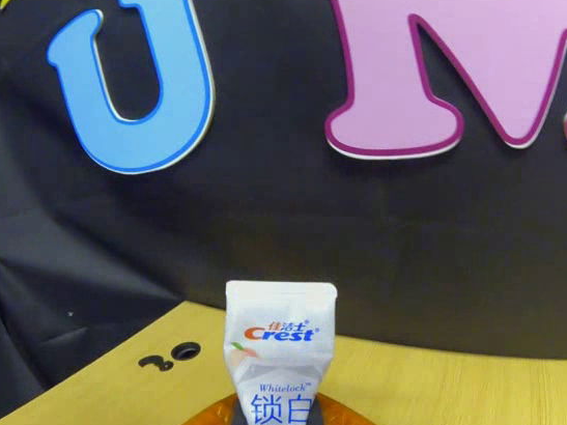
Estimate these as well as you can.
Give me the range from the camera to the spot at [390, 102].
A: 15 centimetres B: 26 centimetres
B

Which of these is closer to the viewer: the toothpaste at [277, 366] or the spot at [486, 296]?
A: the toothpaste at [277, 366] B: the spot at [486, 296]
A

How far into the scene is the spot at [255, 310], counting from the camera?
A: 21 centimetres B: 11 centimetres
B

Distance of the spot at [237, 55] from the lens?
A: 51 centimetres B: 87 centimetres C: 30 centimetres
C

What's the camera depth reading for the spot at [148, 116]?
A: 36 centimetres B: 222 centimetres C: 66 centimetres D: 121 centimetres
A

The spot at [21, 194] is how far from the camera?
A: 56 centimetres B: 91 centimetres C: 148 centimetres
A

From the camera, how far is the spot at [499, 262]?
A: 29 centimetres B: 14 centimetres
A

